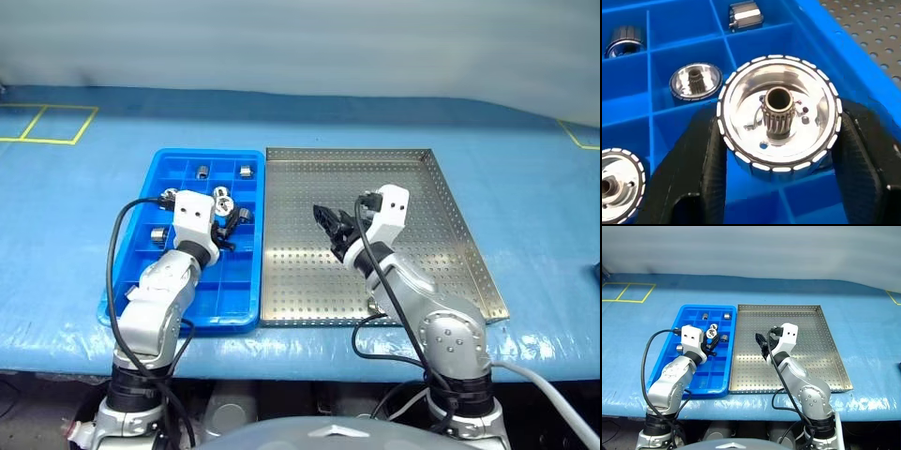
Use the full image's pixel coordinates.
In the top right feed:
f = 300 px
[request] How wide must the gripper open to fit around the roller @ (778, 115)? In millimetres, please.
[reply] 37 millimetres or so.
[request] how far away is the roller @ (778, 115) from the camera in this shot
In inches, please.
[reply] 3.4 inches or so.
